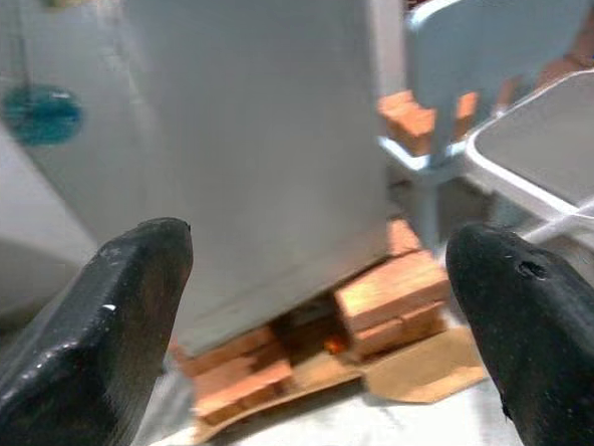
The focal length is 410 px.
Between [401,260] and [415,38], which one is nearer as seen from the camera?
[415,38]

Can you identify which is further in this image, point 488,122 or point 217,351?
point 217,351

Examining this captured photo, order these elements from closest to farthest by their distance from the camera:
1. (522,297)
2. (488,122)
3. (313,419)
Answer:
(522,297) → (488,122) → (313,419)

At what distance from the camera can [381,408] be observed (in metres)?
0.849

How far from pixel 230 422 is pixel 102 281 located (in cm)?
86.8

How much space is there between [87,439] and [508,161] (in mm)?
701

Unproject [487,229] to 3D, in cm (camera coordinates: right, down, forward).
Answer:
(4.3, 0.2, 9.2)

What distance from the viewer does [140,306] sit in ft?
0.237

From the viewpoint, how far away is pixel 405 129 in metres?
0.876

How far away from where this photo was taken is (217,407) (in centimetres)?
82.4

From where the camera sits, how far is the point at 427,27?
23.99 inches

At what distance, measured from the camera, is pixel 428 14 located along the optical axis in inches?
23.62

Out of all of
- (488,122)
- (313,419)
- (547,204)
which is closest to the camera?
(547,204)

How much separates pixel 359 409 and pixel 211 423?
0.308 m

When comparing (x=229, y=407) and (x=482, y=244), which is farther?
(x=229, y=407)

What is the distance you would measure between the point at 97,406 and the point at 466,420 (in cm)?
90.4

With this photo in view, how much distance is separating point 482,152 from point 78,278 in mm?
708

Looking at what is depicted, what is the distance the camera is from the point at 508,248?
81 mm

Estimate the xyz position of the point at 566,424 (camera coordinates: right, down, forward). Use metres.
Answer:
(0.042, 0.031, 0.064)

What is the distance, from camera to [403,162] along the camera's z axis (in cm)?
86.4

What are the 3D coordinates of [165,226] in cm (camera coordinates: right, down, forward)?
(-3.0, 0.1, 9.1)

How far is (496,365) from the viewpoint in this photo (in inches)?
3.28

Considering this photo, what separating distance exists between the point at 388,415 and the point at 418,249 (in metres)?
0.344
